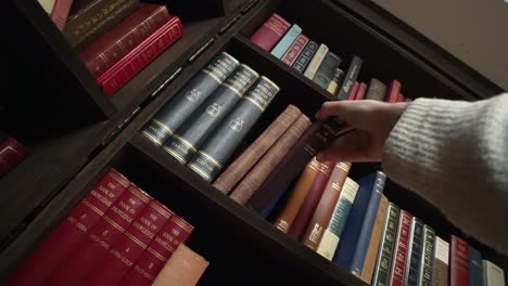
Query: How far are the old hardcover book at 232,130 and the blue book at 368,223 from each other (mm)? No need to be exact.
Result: About 369 millimeters.
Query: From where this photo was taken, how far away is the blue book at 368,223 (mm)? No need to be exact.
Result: The depth is 1012 millimeters.
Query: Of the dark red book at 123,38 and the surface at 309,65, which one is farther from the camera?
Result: The surface at 309,65 is more distant.
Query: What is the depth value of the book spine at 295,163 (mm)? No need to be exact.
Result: 947 millimeters, roughly.
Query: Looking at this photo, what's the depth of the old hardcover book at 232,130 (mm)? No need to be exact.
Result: The old hardcover book at 232,130 sits about 945 millimeters away.
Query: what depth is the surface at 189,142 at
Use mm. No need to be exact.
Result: Maybe 896 millimeters.
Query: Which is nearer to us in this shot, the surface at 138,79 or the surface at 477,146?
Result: The surface at 477,146 is in front.
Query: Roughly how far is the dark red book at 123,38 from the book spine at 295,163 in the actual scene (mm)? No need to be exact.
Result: Estimated: 426 millimeters.
